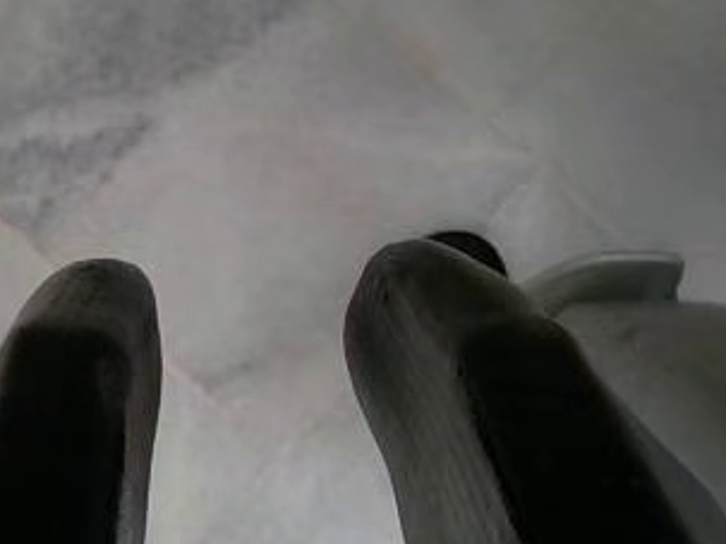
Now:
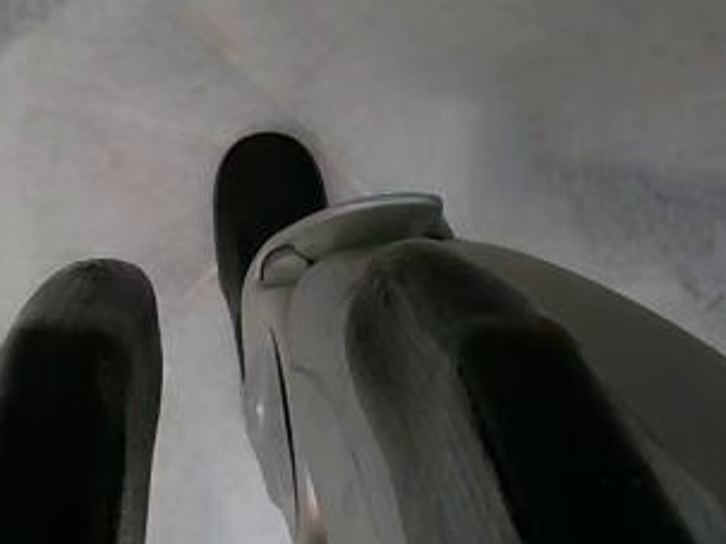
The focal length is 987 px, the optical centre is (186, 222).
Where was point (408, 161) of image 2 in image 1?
[627, 174]
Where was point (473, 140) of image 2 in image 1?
[693, 150]
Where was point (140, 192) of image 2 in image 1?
[351, 215]
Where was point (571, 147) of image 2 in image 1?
out of view
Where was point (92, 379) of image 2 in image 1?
on the gripper
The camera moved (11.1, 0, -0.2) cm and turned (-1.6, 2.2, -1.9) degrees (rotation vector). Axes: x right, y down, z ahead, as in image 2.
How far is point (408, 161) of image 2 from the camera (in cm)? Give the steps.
Match in image 1: (627, 174)
Lens distortion: small
Corrected for the turn = (627, 174) rotated by (1.6, -2.2, 1.9) degrees = (585, 161)
Shift in x = 585 - 408 = 177 px
Pixels from centre = 585 - 186 = 399 px
Depth = (focal length * move right - pixels from centre * move ahead) / shift = (987 * 11.1 - 399 * (-0.2)) / 177 = (10955.7 - (-79.8)) / 177 = 11035.5 / 177 = 62.3 cm
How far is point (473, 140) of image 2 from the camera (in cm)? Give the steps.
Match in image 1: (693, 150)
Lens distortion: small
Corrected for the turn = (693, 150) rotated by (1.6, -2.2, 1.9) degrees = (650, 140)
Shift in x = 650 - 473 = 177 px
Pixels from centre = 650 - 186 = 464 px
Depth = (focal length * move right - pixels from centre * move ahead) / shift = (987 * 11.1 - 464 * (-0.2)) / 177 = (10955.7 - (-92.8)) / 177 = 11048.5 / 177 = 62.4 cm
